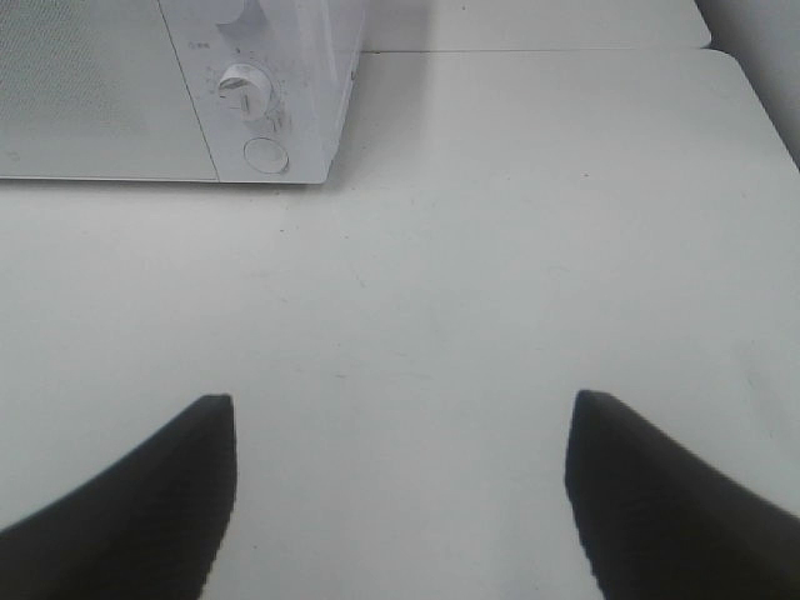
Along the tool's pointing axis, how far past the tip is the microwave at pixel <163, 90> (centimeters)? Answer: 39.4
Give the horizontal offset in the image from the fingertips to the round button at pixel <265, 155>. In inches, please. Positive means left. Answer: 4.0
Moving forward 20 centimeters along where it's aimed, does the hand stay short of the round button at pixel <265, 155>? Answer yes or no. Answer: yes
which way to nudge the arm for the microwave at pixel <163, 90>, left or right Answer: left
